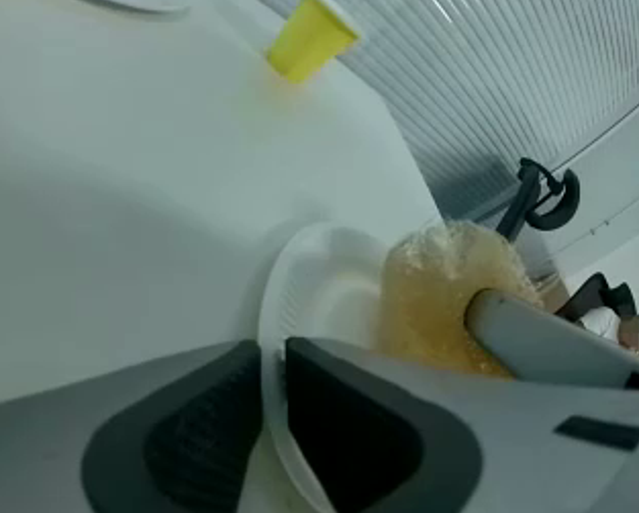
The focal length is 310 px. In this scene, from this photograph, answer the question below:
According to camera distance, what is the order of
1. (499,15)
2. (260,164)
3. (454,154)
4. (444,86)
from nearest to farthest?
(260,164) → (499,15) → (444,86) → (454,154)

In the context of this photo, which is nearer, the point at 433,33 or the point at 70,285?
the point at 70,285

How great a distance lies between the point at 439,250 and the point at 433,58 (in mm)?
535

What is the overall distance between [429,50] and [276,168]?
1.670ft

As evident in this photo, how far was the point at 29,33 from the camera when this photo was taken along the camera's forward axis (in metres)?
0.076

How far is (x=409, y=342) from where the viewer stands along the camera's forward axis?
161 mm

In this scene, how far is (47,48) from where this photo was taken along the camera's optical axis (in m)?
0.082

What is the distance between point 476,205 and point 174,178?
3.633ft

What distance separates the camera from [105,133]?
97 millimetres

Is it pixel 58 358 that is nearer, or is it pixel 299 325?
pixel 58 358

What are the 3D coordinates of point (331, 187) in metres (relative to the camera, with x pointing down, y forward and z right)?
(-0.048, 0.212, 0.009)

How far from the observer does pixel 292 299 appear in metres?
0.141

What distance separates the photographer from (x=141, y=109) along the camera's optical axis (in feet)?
0.377

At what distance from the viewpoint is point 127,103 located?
110 millimetres

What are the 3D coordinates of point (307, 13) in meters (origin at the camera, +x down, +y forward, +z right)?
(-0.193, 0.197, -0.004)

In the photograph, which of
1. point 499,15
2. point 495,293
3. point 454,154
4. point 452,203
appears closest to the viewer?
point 495,293

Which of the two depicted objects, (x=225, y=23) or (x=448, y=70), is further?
(x=448, y=70)

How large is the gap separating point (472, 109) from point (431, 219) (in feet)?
1.543

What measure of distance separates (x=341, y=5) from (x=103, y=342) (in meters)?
0.532

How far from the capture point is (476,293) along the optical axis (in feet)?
0.452

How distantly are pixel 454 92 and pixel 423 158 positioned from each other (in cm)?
20.2

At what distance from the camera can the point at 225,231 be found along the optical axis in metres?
0.128

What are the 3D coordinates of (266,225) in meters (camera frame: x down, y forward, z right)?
(-0.014, 0.148, -0.026)
